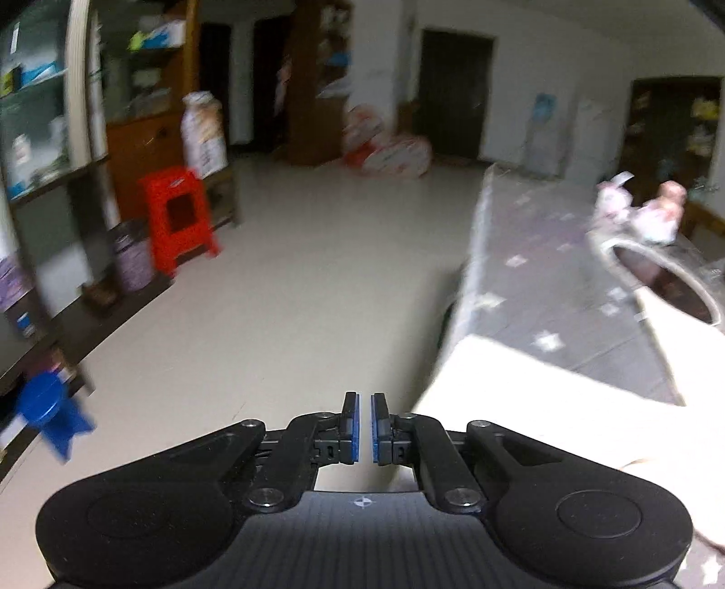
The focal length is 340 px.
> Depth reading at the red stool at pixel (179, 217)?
1.46 metres
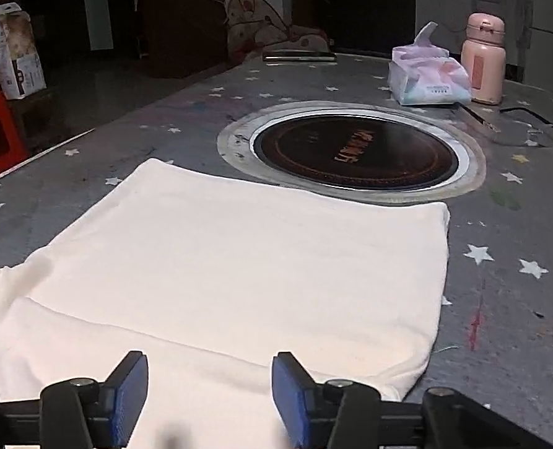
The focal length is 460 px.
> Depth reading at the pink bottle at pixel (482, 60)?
0.67 metres
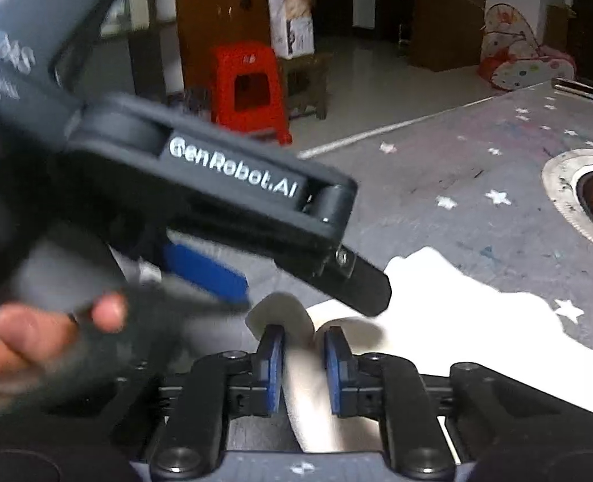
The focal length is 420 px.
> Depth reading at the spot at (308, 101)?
2.31 metres
